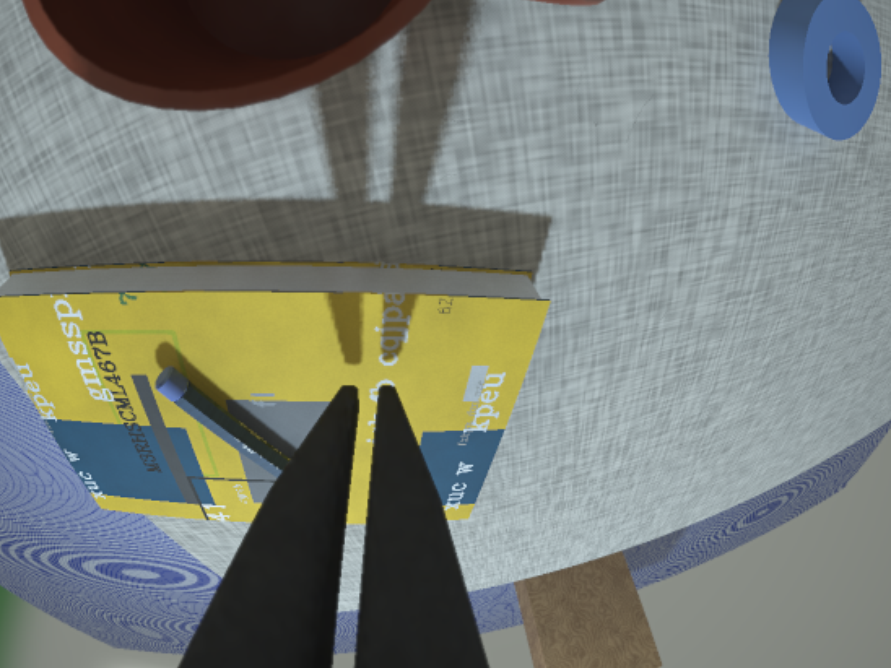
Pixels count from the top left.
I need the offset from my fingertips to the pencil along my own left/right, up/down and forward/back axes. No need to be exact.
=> The fingertips need to go 2 inches to the left, 0 inches down and 0 inches back.
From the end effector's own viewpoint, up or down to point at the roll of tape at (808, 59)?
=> Up.
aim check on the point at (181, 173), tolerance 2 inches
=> nope
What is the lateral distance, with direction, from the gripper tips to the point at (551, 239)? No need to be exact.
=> 3 inches to the right, approximately.
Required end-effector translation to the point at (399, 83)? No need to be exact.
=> Travel 0 inches to the right, 4 inches up and 1 inch forward.
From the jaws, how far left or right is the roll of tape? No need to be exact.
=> Probably 6 inches to the right.
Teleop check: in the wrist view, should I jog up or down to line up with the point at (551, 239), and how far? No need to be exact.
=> About 2 inches up.
